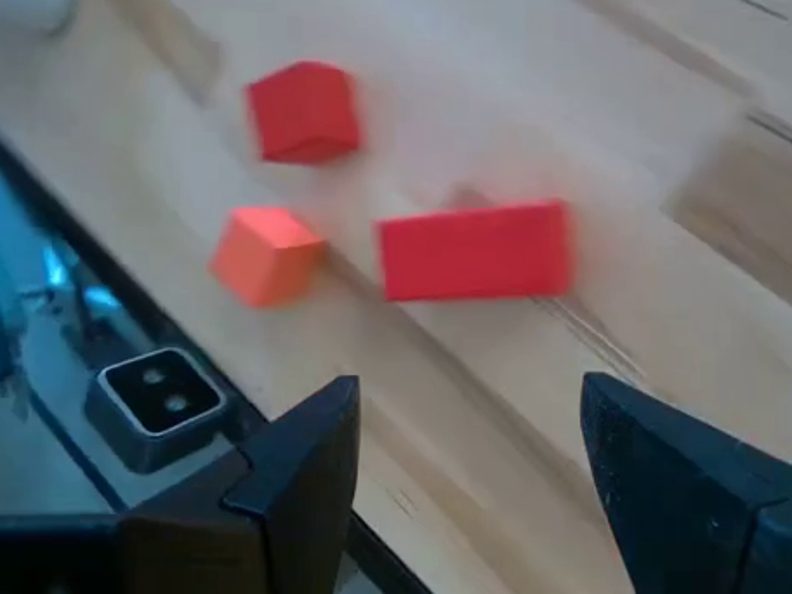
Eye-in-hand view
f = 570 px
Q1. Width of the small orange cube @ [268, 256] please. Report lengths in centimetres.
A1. 4.3

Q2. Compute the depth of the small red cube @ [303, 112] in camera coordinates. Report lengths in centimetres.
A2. 19.9

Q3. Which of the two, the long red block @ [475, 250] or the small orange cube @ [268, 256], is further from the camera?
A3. small orange cube

